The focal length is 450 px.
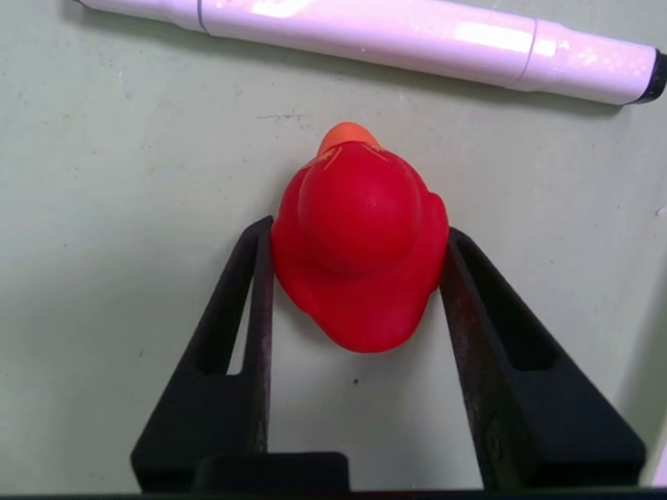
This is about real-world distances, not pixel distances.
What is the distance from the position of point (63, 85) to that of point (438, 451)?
0.15 metres

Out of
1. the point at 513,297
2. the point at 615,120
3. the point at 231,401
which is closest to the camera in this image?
the point at 231,401

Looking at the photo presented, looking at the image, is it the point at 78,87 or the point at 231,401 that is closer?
the point at 231,401

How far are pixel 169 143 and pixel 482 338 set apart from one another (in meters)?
0.10

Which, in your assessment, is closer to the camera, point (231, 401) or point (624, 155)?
point (231, 401)

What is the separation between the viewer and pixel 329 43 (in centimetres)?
10.9

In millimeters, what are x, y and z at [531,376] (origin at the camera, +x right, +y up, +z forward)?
(37, -24, 84)

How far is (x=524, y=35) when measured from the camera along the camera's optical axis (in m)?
0.11

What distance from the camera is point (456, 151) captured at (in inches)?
4.91

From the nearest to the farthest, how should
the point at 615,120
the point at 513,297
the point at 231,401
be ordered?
the point at 231,401, the point at 513,297, the point at 615,120

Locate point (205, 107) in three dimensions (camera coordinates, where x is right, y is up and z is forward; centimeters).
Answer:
(-3.5, 3.9, 12.2)

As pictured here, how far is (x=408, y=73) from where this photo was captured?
0.12 meters

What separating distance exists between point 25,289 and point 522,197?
0.476 ft

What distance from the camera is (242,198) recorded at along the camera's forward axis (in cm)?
12.5

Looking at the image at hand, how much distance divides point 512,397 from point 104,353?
0.11 meters

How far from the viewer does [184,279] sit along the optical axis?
12.8cm

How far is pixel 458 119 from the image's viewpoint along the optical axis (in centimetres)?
12.4

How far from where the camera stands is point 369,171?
99 millimetres

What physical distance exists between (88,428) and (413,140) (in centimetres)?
12.8

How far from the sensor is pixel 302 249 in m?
0.12

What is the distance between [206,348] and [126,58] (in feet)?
0.27

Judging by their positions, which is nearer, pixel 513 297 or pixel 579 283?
pixel 513 297

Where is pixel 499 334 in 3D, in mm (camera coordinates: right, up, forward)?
(37, -19, 101)
